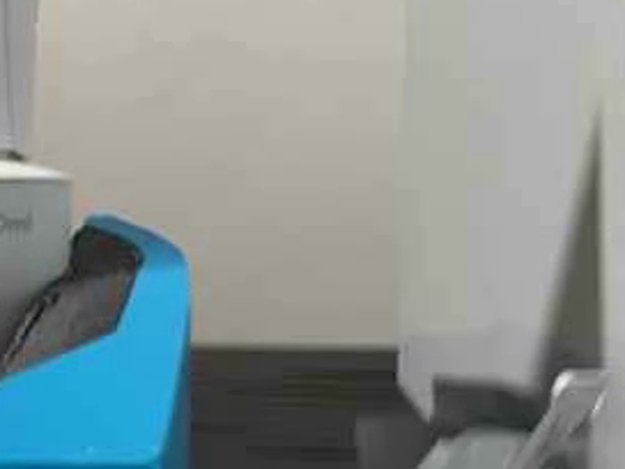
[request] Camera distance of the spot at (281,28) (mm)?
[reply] 933
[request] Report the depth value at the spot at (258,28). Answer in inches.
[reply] 36.9
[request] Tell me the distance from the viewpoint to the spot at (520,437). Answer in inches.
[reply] 12.3
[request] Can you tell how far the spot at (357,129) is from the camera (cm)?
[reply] 94.3
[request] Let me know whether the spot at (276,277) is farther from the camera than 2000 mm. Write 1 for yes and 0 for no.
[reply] 0
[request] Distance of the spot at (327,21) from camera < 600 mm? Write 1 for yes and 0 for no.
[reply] 0
